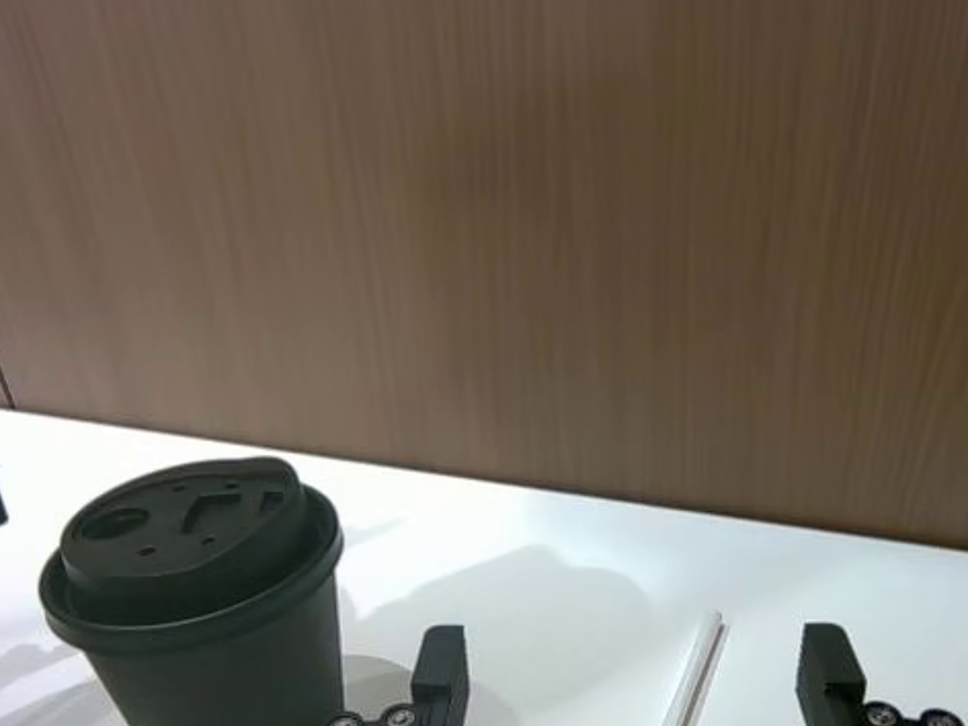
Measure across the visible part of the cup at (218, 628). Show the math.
Actual size ≈ 8.5 cm
Edge pixels: (115, 705), (343, 537)
Size in the image = √((343 - 115)² + (705 - 537)²) = 283 px
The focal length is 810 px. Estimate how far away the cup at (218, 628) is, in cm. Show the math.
Depth = focal length · actual size / size in the image = 810 · 8.5 / 283 = 24.3 cm
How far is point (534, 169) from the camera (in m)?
0.392
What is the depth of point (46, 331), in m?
0.552
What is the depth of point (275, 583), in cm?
24.2
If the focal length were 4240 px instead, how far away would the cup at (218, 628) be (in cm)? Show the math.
Depth = focal length · actual size / size in the image = 4240 · 8.5 / 283 = 127.3 cm
